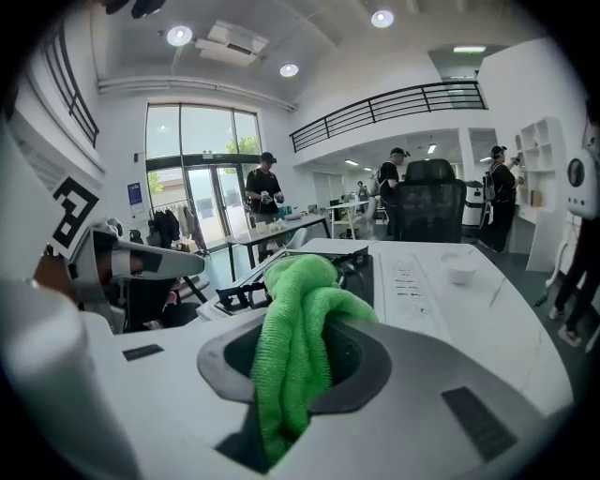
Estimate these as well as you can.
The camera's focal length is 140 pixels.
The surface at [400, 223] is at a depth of 0.89 meters.
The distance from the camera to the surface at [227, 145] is 3.45 meters.
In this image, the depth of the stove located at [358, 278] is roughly 0.21 meters.
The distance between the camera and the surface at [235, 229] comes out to 3.96 meters.
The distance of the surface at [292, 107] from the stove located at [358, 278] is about 6.28 meters.
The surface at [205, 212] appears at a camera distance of 3.34 meters.
